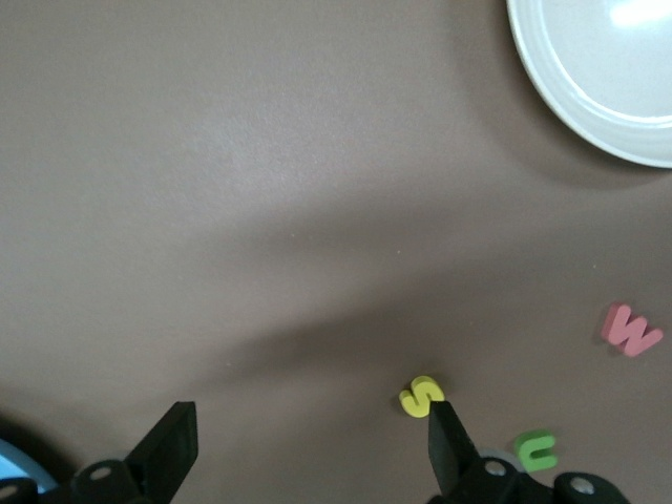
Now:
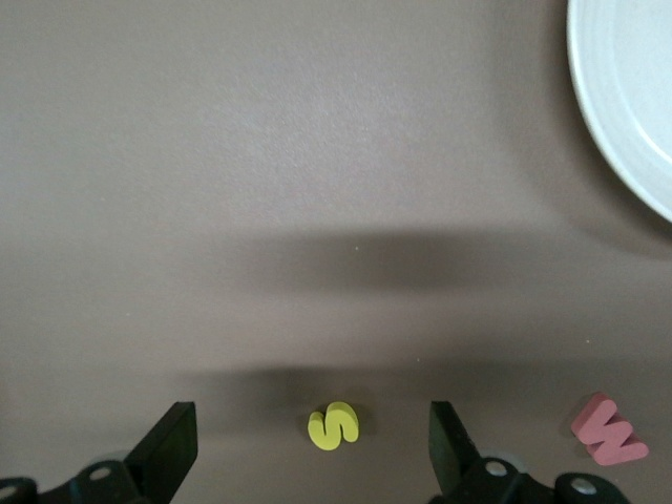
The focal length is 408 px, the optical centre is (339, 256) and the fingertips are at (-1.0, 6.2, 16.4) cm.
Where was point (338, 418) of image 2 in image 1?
[424, 389]
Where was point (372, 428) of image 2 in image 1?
[451, 388]
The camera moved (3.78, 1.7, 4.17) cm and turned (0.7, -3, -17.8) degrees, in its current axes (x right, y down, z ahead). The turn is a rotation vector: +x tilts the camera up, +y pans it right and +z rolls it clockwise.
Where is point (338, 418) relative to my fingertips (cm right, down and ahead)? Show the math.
Same point in image 1: (424, 389)
Lens distortion: small
Without the rotation = (424, 389) rotated by (-0.7, 3, 17.8) degrees = (400, 419)
Parallax in x = 400 − 338 = 62 px
Pixels from centre = 400 − 339 = 61 px
Depth = (focal length × move right − pixels from centre × move ahead) / parallax = (408 × 3.78 − 61 × 4.17) / 62 = (1542.24 − 254.37) / 62 = 1287.87 / 62 = 20.8 cm
Right of the camera = (x − centre x) × depth / focal length = (338 − 339) × 20.8 / 408 = -0.1 cm
Down from the camera = (y − centre y) × depth / focal length = (418 − 256) × 20.8 / 408 = 8.3 cm
Offset = (right, down, depth) − fingertips = (-0.1, 8.3, 20.8) − (-1.0, 6.2, 16.4) = (0.9, 2.1, 4.4) cm
If I closed now, would that point be between the fingertips? no
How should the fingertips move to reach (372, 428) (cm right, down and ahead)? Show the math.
Same point in image 1: (451, 388)
Lens distortion: small
Without the rotation = (451, 388) rotated by (-0.7, 3, 17.8) degrees = (427, 427)
Parallax in x = 427 − 372 = 55 px
Pixels from centre = 427 − 339 = 88 px
Depth = (focal length × move right − pixels from centre × move ahead) / parallax = (408 × 3.78 − 88 × 4.17) / 55 = (1542.24 − 366.96) / 55 = 1175.28 / 55 = 21.4 cm
Right of the camera = (x − centre x) × depth / focal length = (372 − 339) × 21.4 / 408 = 1.7 cm
Down from the camera = (y − centre y) × depth / focal length = (428 − 256) × 21.4 / 408 = 9.0 cm
Offset = (right, down, depth) − fingertips = (1.7, 9.0, 21.4) − (-1.0, 6.2, 16.4) = (2.7, 2.8, 5.0) cm
If I closed now, would that point be between the fingertips? no
